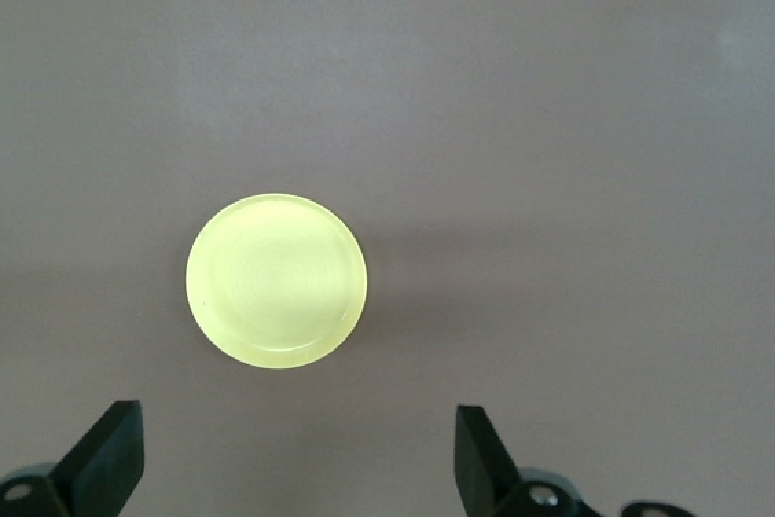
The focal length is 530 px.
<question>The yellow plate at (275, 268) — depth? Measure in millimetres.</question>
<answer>About 556 millimetres.</answer>
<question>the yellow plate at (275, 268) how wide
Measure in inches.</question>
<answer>About 7.3 inches.</answer>
